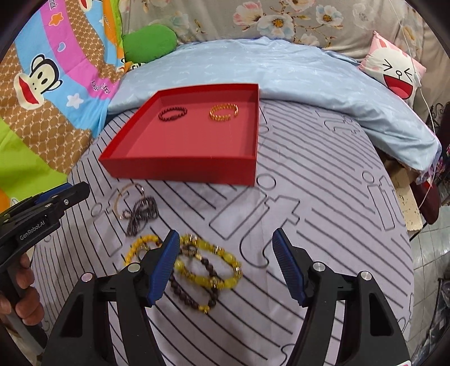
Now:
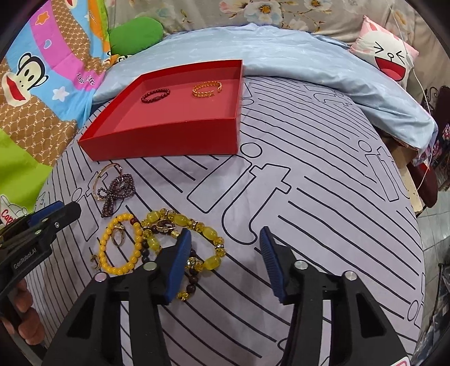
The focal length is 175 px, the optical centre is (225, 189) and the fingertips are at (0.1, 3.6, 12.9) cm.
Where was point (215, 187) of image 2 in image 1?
[234, 217]
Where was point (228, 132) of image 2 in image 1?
[246, 167]
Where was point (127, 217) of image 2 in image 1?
[152, 239]
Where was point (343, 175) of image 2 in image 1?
[345, 207]
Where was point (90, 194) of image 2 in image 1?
[112, 212]
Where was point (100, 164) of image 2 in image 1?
[120, 182]
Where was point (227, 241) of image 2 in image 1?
[244, 265]
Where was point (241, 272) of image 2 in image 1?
[255, 290]
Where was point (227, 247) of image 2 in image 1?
[244, 270]
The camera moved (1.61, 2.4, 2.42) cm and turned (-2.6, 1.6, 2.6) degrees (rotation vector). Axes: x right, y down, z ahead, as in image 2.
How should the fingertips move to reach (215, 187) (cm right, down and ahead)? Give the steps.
Same point in image 1: (234, 217)
Lens distortion: small
With the camera's turn undone = (234, 217) rotated by (2.6, -1.6, -2.6) degrees = (230, 209)
Disparity in y = 209 - 187 = 22 px
Pixels from centre = 209 - 189 = 20 px
Depth = (focal length * move down - pixels from centre * move ahead) / disparity = (175 * 2.4 - 20 * 2.42) / 22 = (420 - 48.4) / 22 = 371.6 / 22 = 16.9 cm
Right of the camera = (x - centre x) * depth / focal length = (215 - 225) * 16.9 / 175 = -1.0 cm
Down from the camera = (y - centre y) * depth / focal length = (187 - 189) * 16.9 / 175 = -0.2 cm
From the fingertips = (right, down, depth) - fingertips = (-1.0, -0.2, 16.9) - (0.1, 3.6, 12.9) = (-1.1, -3.8, 4.0) cm
Would the fingertips close on that exact spot? no
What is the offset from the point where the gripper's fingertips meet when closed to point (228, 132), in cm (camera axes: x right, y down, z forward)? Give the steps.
Same point in image 1: (246, 167)
Lens distortion: too large to triangulate
Depth by eye ~ 16.8 cm
Right of the camera ~ 0.2 cm
Down from the camera ~ -5.7 cm
From the fingertips = (right, down, depth) - fingertips = (0.2, -5.7, 16.8) - (0.1, 3.6, 12.9) = (0.1, -9.3, 3.9) cm
Would the fingertips close on that exact spot? no
